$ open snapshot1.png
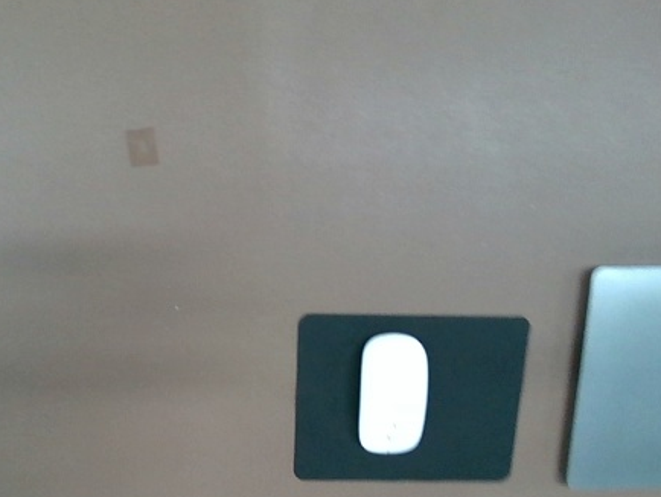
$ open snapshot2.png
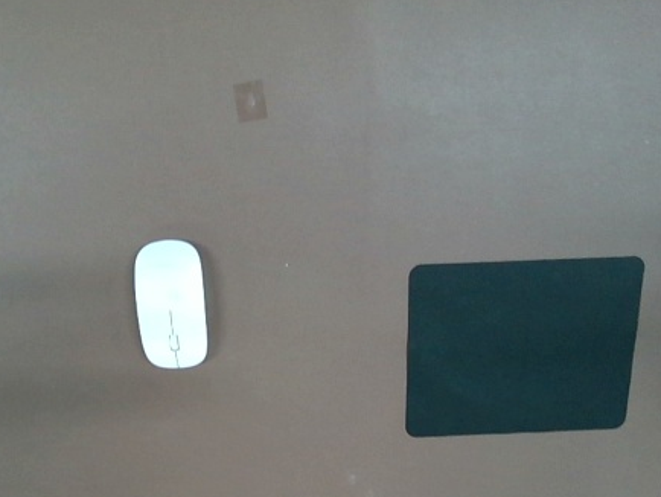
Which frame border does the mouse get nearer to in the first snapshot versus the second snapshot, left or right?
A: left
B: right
B: right
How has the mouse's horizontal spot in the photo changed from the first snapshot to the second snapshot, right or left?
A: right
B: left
B: left
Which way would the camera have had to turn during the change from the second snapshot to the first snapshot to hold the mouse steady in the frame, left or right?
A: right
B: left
A: right
